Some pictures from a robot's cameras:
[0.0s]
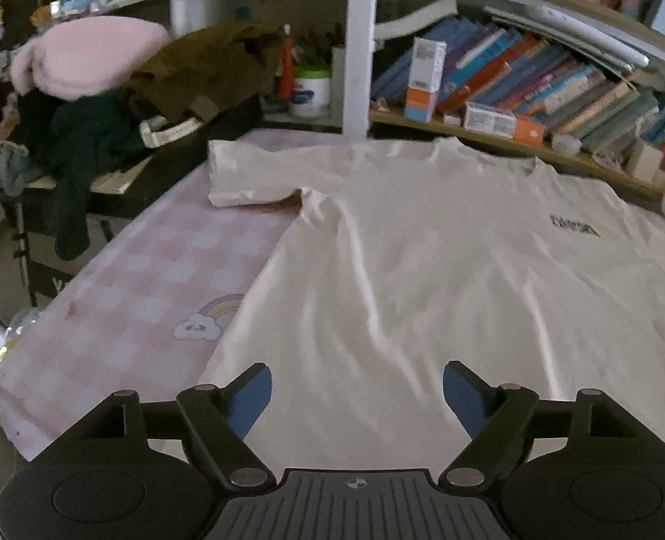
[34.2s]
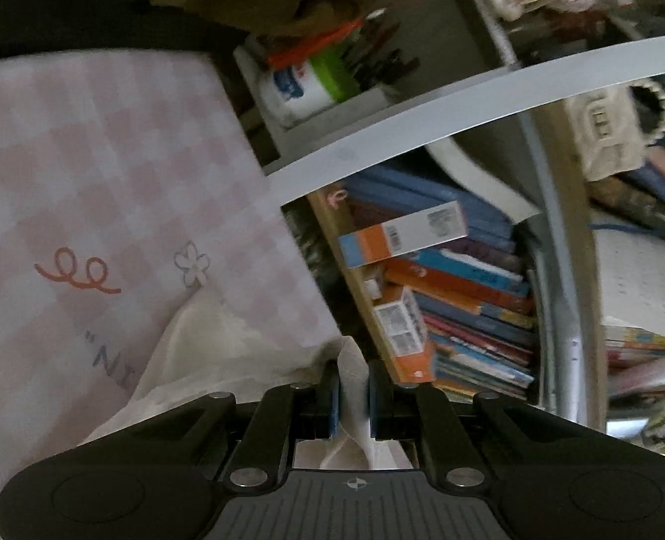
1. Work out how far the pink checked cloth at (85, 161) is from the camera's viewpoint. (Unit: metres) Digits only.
0.20
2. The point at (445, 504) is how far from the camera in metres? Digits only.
0.05
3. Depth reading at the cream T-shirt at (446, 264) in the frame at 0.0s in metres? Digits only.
0.35
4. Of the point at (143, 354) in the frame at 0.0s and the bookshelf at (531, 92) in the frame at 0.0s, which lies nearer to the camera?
point at (143, 354) in the frame at 0.0s
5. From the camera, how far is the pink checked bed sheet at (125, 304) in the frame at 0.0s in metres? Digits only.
0.30
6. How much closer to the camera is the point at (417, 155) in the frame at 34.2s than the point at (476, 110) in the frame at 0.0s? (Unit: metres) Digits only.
0.10
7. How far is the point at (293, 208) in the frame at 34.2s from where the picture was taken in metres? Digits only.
0.45
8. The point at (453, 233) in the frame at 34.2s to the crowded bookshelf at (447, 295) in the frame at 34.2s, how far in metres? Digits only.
0.14
